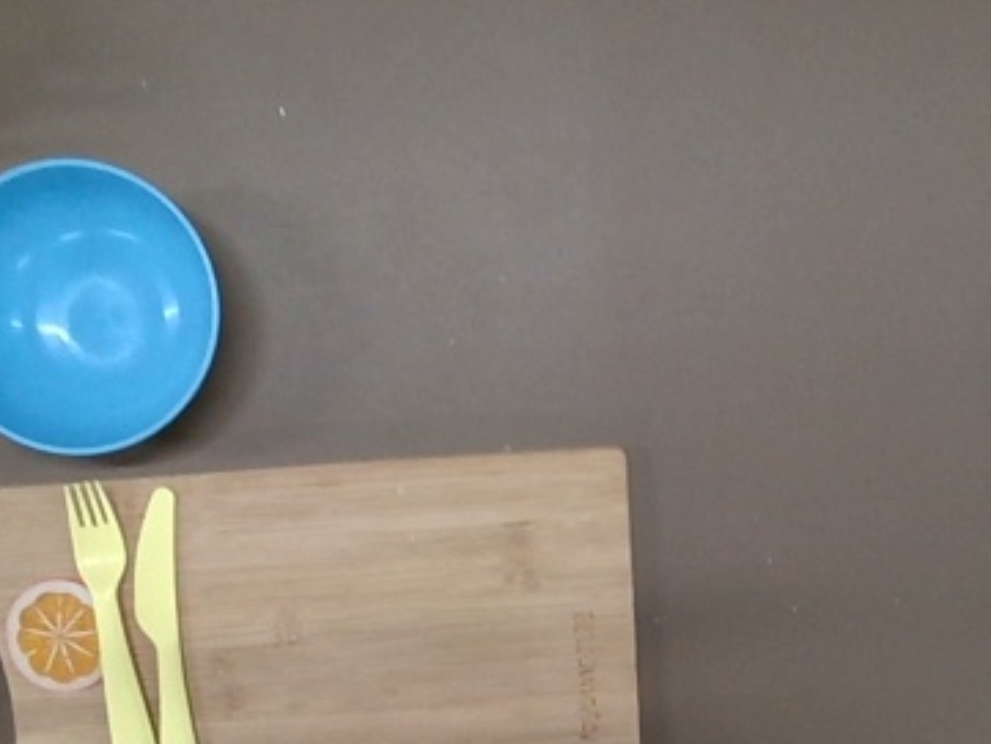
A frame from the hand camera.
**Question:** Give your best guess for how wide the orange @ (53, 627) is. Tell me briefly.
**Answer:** Around 46 mm across.

